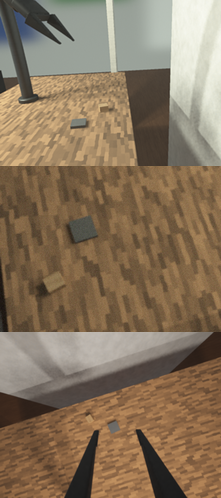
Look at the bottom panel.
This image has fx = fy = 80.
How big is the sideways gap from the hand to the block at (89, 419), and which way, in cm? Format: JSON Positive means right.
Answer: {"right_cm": -11.0}
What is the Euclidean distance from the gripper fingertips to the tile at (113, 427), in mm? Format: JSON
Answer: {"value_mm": 263}
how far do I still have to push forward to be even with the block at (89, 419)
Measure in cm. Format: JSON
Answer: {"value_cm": 20.2}
